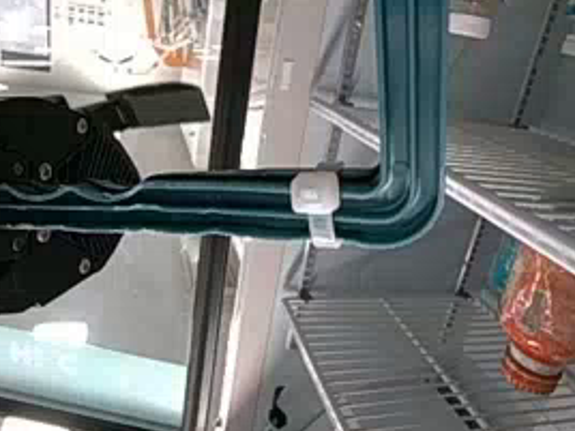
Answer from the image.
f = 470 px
### Say which is more distant from the camera: the spot at x=258, y=125 or the spot at x=226, y=333.
A. the spot at x=226, y=333 B. the spot at x=258, y=125
A.

### What's the distance from my viewpoint to the spot at x=269, y=258?
A. 410 mm B. 162 mm C. 652 mm D. 258 mm
C.

### Measure the spot at x=179, y=288 to the spot at x=292, y=374, straight line.
A. 221 mm B. 2349 mm C. 487 mm D. 1069 mm
A.

### Need the farther of the spot at x=292, y=374 and the spot at x=18, y=198 from the camera.
A. the spot at x=18, y=198 B. the spot at x=292, y=374
B.

### Give me the range from the camera to the spot at x=179, y=288.
A. 282 mm B. 441 mm C. 1077 mm D. 689 mm
D.

### I'd like the distance from the camera to the spot at x=425, y=299.
A. 535 mm B. 763 mm C. 375 mm
B.

